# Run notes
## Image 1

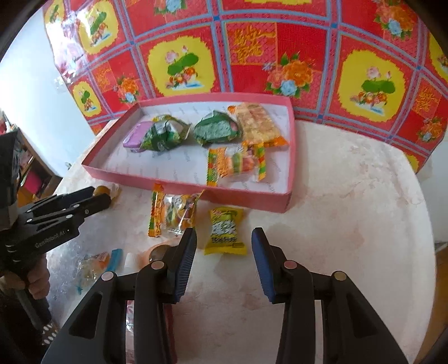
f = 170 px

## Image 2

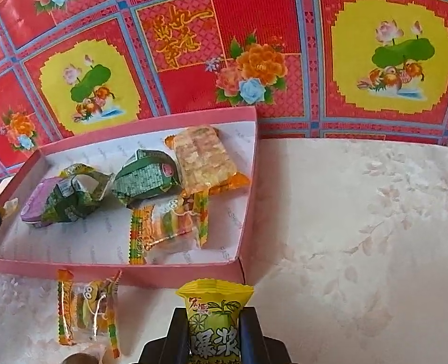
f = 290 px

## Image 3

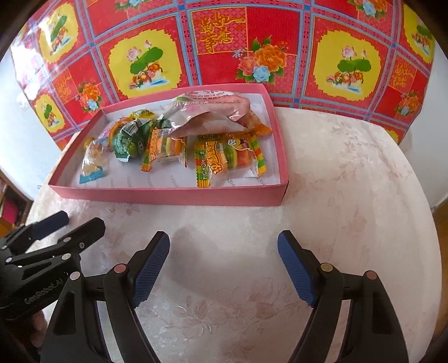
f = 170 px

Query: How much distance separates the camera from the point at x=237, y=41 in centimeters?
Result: About 15.4 centimeters.
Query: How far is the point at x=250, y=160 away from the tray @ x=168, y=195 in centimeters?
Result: About 7.1 centimeters.
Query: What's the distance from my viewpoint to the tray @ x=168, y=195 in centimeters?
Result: About 12.4 centimeters.
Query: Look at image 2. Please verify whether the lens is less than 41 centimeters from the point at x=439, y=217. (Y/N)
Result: Y.
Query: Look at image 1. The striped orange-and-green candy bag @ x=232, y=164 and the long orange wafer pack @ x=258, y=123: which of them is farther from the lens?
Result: The long orange wafer pack.
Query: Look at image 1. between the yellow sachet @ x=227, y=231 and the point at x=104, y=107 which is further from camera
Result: The point at x=104, y=107.
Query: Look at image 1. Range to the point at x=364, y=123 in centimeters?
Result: About 19.3 centimeters.
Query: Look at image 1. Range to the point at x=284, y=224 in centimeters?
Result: About 14.5 centimeters.
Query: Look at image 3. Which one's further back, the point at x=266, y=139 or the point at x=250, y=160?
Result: The point at x=266, y=139.
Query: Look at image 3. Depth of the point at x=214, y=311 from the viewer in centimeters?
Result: About 9.3 centimeters.
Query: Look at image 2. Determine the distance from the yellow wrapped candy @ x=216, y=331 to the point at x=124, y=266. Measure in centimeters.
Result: About 7.7 centimeters.
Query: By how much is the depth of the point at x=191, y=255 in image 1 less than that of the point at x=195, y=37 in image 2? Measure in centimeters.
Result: 12.8 centimeters.
